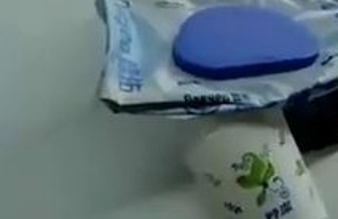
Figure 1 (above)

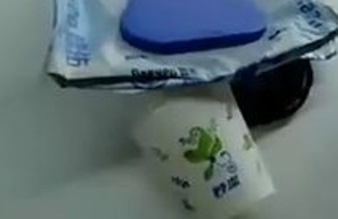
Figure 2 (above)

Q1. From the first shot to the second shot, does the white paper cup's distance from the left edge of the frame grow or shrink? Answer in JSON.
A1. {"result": "shrink"}

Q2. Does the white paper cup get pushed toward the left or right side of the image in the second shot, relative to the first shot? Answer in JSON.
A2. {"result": "left"}

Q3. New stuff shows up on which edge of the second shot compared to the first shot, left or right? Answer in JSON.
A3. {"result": "right"}

